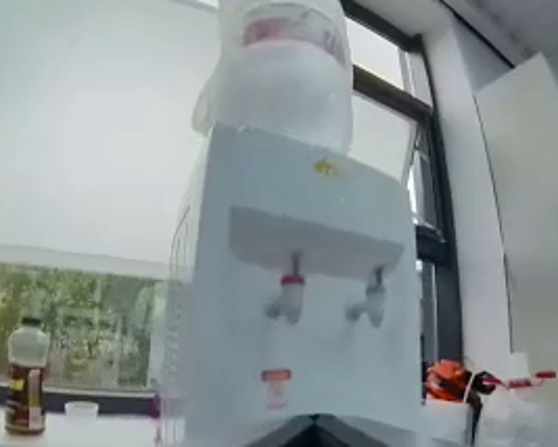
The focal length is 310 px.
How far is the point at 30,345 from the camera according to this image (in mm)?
527

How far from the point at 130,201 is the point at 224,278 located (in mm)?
811

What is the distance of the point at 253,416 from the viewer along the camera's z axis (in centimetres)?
28.9

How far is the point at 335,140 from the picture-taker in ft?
1.674

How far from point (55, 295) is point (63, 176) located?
14.49 inches

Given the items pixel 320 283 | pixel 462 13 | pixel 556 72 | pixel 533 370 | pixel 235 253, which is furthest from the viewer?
pixel 462 13

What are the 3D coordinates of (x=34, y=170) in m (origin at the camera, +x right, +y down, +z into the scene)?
(-0.774, -0.185, 0.887)

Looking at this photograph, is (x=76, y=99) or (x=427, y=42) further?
(x=427, y=42)

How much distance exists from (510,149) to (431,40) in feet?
3.510

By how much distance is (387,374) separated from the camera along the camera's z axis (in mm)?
359

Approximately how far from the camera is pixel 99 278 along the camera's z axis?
903 mm

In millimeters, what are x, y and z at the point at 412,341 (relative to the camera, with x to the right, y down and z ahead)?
(176, 155, 374)

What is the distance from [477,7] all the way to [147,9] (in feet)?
7.046

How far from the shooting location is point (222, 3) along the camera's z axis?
595 mm

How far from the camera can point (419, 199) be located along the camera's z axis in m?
1.597

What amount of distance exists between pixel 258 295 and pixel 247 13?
50.1 cm

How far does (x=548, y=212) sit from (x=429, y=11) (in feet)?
5.023

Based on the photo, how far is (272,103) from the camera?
459 millimetres

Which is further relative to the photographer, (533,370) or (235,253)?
(533,370)

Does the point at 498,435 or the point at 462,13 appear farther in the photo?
the point at 462,13

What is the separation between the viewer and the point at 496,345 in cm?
106.8

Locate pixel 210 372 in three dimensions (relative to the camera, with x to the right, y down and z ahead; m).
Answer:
(-0.066, 0.136, 0.268)

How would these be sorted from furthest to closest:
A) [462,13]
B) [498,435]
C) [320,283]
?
[462,13] → [498,435] → [320,283]
